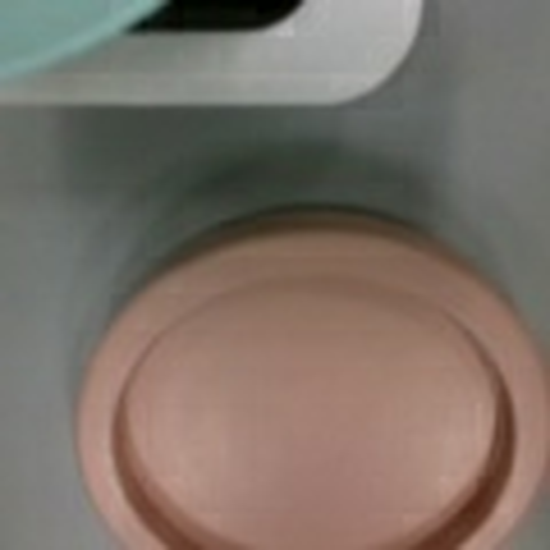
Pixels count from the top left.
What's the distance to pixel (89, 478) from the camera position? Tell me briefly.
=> It's about 20 cm away.
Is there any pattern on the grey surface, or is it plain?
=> Plain, with soft shadows
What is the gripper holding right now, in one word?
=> Nothing
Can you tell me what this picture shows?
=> A round pinkish dish-like object with a raised rim sits on a grey surface, with part of a white, black and teal item at the top left.
